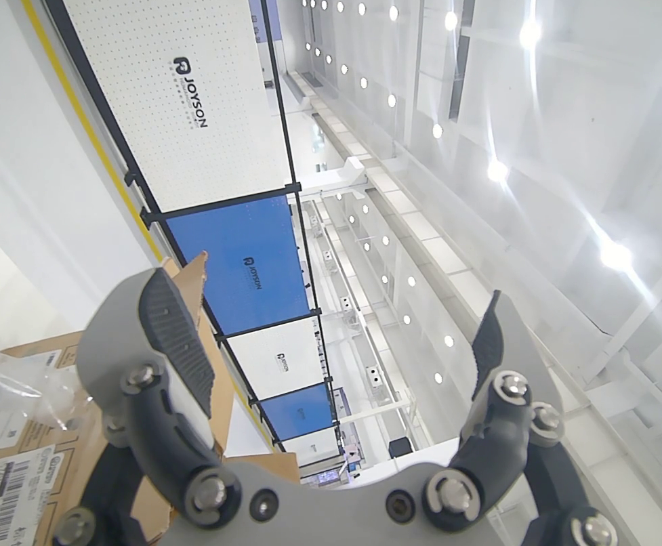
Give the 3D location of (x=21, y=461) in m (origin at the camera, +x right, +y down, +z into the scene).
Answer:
(-0.208, 0.126, 0.201)

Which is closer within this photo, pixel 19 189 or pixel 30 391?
pixel 30 391

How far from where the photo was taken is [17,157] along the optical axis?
1.259m

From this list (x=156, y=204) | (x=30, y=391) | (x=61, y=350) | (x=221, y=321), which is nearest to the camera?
(x=30, y=391)

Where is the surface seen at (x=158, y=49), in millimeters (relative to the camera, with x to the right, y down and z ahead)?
(-994, -1290, 1811)

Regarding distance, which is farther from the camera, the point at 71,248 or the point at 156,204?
the point at 156,204

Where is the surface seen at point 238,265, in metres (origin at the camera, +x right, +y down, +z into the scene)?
(-0.839, -0.072, 2.937)

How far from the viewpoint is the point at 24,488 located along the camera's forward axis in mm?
187

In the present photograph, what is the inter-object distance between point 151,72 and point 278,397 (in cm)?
379.6

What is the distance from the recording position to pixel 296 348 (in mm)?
3814

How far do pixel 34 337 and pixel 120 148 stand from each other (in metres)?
2.214

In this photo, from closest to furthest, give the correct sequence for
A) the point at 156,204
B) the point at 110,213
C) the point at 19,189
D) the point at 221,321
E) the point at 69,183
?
the point at 19,189, the point at 69,183, the point at 110,213, the point at 156,204, the point at 221,321

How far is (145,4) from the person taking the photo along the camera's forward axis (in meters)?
1.668

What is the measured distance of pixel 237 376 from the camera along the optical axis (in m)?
3.832

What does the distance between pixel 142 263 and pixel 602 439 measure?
6623 mm

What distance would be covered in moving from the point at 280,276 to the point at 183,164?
1305 mm

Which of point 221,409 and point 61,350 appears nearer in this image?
point 61,350

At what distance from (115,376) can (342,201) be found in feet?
26.437

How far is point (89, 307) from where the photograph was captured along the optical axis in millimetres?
1503

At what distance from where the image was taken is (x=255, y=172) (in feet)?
7.986

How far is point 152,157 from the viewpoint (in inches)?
86.07

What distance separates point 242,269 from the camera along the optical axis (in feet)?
9.791

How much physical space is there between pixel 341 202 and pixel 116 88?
627.8cm
